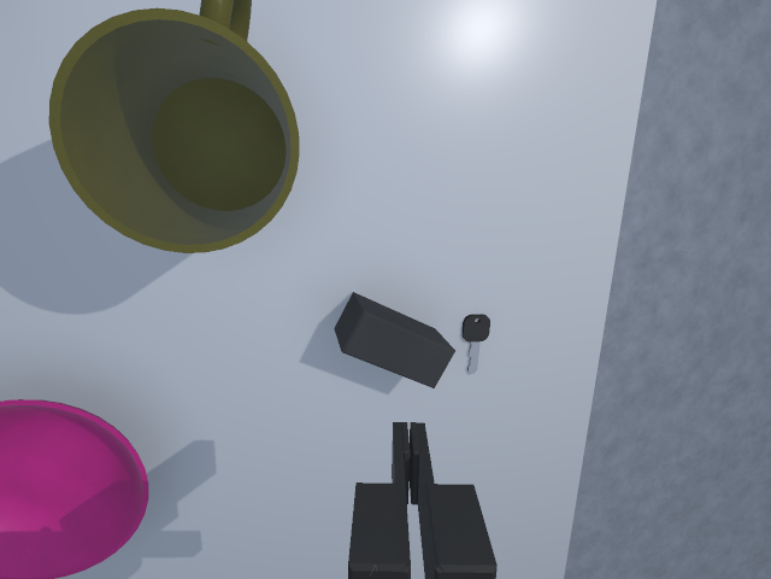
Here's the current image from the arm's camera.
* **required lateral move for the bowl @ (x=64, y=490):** left
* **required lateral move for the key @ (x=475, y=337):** right
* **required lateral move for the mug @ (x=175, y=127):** left
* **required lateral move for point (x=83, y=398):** left
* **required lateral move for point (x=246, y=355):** left
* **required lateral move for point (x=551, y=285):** right
